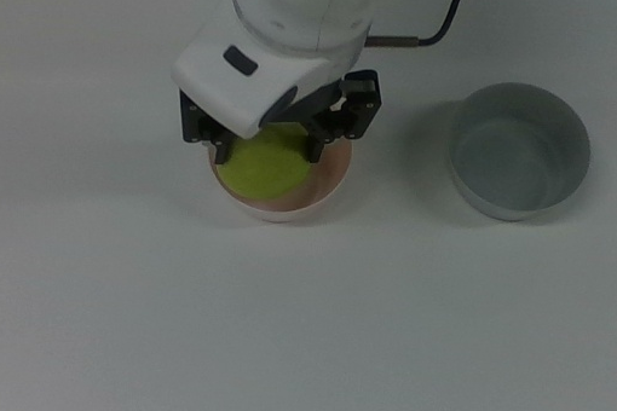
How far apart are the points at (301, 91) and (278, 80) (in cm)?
2.3
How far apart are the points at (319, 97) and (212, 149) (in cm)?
14.4
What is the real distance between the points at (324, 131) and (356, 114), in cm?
2.8
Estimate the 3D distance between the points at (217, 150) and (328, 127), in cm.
8.6
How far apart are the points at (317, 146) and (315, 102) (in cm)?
11.9
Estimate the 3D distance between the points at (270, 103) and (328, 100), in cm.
9.6
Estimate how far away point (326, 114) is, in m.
0.803
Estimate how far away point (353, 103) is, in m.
0.764
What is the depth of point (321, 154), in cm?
83.5
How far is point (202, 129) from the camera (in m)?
0.778
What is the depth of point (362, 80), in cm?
76.0
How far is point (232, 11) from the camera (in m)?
0.636
